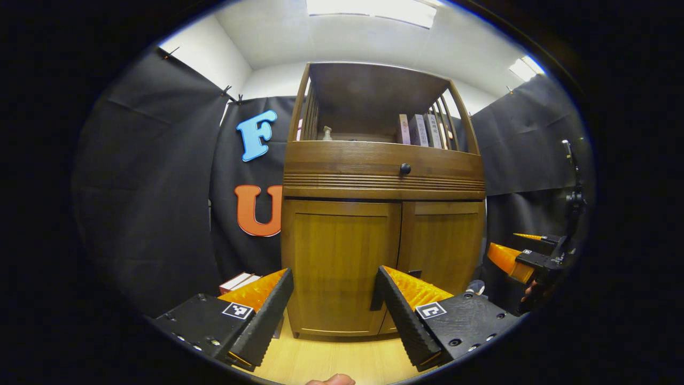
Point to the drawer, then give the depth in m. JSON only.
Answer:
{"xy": [382, 169], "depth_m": 0.363}

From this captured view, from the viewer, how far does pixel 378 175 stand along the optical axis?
0.36m

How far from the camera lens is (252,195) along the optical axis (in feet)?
2.52

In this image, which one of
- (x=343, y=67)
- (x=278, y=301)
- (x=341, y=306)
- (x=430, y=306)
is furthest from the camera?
(x=343, y=67)

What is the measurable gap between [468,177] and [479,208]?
10.7cm

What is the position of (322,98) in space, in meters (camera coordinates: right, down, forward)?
(-0.081, -0.489, 0.651)

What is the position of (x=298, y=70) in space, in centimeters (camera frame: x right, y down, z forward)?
(-42.7, -144.2, 127.2)

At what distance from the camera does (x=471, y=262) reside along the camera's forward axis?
0.36 meters

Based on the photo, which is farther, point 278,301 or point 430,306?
point 278,301

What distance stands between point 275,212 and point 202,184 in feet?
1.31

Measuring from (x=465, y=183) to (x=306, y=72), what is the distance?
0.61m

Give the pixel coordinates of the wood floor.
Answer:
(331, 361)

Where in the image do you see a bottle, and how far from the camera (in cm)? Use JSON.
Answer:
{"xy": [326, 133], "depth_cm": 70.3}

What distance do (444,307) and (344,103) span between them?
0.84 metres

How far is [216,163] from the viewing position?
71.6cm

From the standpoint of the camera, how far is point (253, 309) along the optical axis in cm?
6.5

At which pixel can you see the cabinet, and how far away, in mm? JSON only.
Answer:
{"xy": [382, 214], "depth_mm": 357}

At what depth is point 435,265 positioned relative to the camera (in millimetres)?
358

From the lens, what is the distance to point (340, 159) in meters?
0.36

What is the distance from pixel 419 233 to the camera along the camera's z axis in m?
0.36

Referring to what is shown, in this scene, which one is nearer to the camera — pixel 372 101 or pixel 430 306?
pixel 430 306

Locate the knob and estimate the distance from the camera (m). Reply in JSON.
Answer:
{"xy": [405, 169], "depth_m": 0.351}
